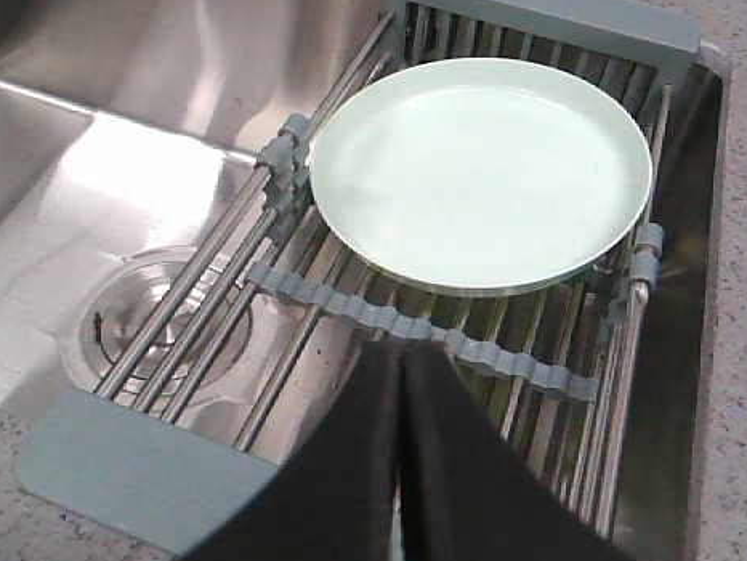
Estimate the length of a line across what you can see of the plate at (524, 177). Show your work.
Real size ≈ 17.1 cm
Edge pixels: (311, 177), (651, 177)
Size in pixels = 651 - 311 = 340 px
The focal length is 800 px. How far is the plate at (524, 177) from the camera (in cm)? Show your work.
Depth = focal length · real size / size in pixels = 800 · 17.1 / 340 = 40.2 cm
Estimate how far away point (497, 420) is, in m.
0.319
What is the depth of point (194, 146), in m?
0.617
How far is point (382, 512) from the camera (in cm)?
7.4
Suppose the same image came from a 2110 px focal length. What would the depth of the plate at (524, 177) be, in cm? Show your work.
Depth = focal length · real size / size in pixels = 2110 · 17.1 / 340 = 106.1 cm
